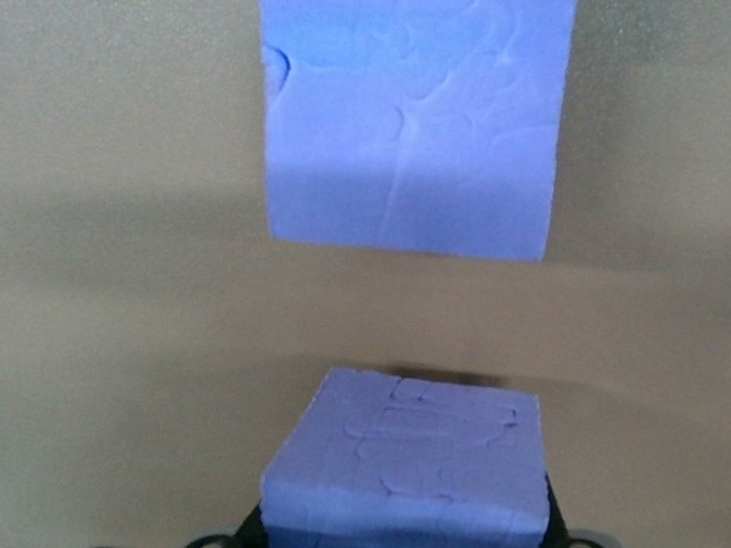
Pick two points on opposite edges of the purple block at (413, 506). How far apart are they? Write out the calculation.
Physical span ≈ 5.9 cm
Opposite edges: (262, 506), (548, 506)
Span in pixels = 548 - 262 = 286 px
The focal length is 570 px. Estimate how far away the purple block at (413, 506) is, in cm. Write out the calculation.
Depth = focal length · physical span / span in pixels = 570 · 5.9 / 286 = 11.8 cm
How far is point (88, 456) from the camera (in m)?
0.21
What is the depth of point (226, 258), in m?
0.18
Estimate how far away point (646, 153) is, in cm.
16.7
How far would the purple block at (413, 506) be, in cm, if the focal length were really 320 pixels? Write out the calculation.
Depth = focal length · physical span / span in pixels = 320 · 5.9 / 286 = 6.6 cm
